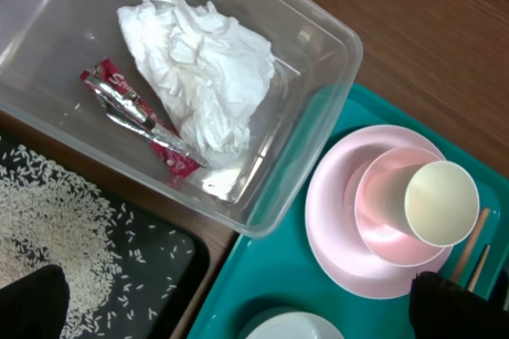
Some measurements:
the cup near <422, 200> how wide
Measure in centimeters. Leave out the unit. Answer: 6.7
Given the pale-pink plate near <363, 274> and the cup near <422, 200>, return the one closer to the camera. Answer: cup
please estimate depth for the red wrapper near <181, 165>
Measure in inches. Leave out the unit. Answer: 13.5
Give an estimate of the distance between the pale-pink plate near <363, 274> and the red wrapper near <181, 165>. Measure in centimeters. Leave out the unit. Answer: 23.1
